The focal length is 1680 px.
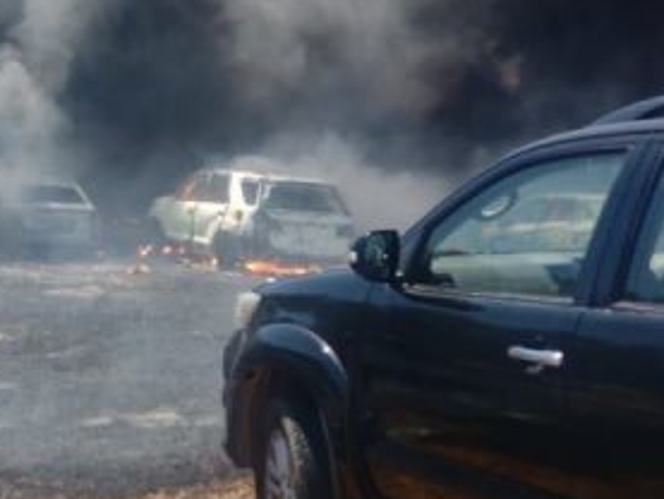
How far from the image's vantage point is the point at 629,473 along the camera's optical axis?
13.4 ft

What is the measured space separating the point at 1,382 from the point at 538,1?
78.3 feet

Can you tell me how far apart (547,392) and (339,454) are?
117 cm

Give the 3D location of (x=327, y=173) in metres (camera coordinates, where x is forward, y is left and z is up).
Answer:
(31.70, 0.10, 1.41)

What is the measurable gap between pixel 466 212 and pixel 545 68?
28543 millimetres

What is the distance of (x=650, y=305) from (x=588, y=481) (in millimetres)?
450

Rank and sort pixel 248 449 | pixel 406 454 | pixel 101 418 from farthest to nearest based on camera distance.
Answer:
pixel 101 418
pixel 248 449
pixel 406 454

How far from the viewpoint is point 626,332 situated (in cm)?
415

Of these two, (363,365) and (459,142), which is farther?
(459,142)

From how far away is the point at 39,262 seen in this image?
24735 mm

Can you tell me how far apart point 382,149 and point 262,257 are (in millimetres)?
10778

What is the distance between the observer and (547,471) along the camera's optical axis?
4389mm

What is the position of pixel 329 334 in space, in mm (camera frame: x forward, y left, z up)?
(5481, 10, -273)

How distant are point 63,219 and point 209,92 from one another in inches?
363

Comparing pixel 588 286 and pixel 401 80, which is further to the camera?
pixel 401 80

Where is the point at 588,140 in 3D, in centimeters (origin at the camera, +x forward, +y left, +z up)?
(473, -69, 30)

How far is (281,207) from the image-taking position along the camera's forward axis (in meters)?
23.4

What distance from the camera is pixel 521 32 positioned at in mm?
33453

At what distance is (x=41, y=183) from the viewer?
2621 cm

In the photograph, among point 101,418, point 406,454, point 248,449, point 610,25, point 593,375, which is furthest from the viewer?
point 610,25

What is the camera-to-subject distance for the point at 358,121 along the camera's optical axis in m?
34.0

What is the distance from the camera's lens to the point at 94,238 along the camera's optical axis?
83.4ft

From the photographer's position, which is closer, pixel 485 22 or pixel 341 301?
pixel 341 301
